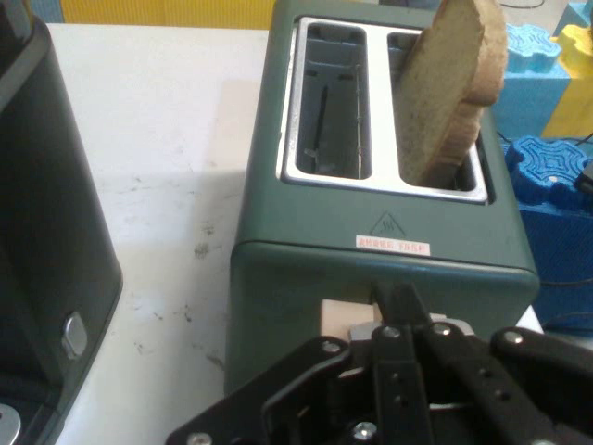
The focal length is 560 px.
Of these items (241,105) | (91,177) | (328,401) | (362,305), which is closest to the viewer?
(328,401)

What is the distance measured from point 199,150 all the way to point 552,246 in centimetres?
63.0

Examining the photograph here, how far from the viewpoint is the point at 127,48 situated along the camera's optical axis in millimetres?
577

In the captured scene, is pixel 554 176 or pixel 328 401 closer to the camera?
pixel 328 401

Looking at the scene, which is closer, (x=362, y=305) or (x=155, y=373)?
(x=362, y=305)

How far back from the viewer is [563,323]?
1002 millimetres

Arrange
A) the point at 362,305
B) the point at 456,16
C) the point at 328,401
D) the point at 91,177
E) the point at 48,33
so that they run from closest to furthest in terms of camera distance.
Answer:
1. the point at 328,401
2. the point at 362,305
3. the point at 48,33
4. the point at 456,16
5. the point at 91,177

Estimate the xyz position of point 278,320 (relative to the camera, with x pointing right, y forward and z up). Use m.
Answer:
(-0.008, 0.248, -0.044)

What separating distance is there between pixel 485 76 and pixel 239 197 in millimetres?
247

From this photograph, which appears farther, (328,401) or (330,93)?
(330,93)

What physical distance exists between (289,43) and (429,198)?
0.452 feet

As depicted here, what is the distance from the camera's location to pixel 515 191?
0.847m

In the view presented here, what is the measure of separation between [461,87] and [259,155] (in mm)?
97

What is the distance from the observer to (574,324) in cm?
100.0

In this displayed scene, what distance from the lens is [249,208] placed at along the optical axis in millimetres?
233

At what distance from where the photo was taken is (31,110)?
0.237 m

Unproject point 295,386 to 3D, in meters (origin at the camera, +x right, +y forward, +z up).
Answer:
(0.000, 0.121, -0.035)

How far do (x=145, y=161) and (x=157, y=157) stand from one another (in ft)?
0.039

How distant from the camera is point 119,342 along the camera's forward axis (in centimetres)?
35.5

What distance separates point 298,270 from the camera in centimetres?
22.0

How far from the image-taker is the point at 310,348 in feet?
0.446

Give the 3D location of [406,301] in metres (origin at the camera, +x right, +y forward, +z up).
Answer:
(0.032, 0.165, -0.024)

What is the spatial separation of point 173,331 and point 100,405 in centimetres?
6.1
